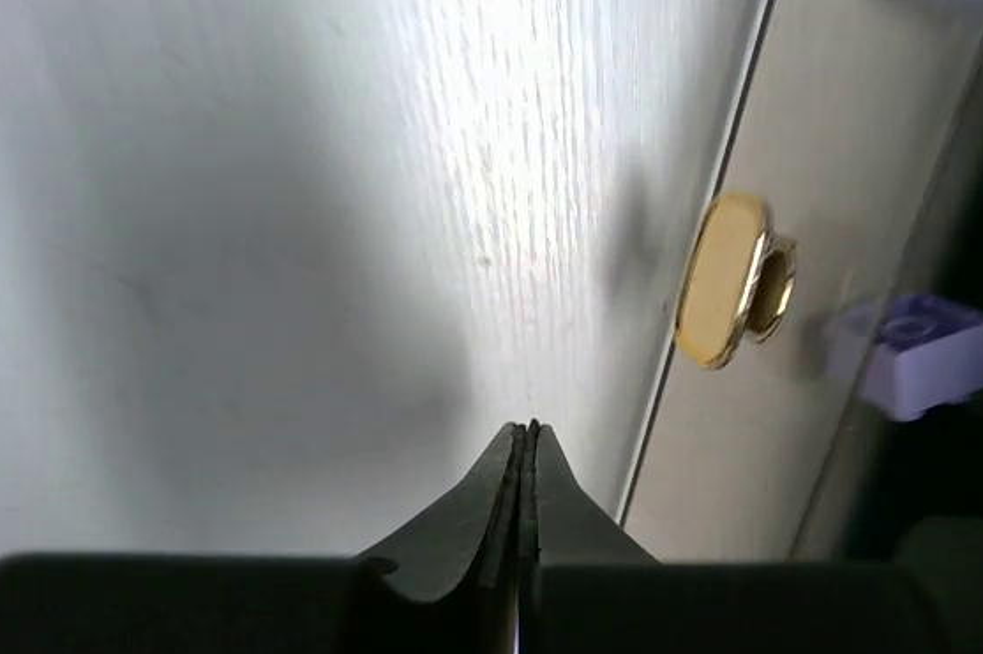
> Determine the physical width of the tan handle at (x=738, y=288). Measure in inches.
about 1.0 in
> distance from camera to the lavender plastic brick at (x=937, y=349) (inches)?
about 8.0 in
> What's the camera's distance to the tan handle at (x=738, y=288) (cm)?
about 14.8 cm
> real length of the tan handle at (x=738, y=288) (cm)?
about 3.8 cm
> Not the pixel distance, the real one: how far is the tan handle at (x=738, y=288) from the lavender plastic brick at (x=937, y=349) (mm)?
about 92 mm
